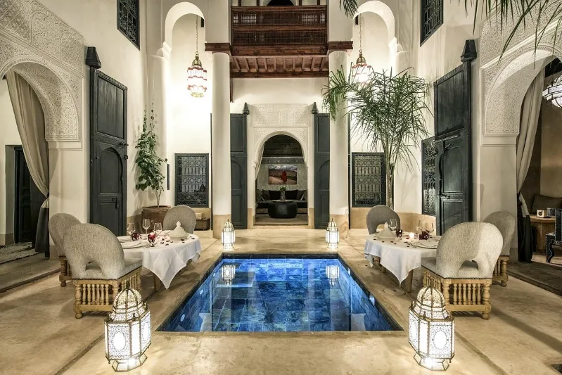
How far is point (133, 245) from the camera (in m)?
3.706
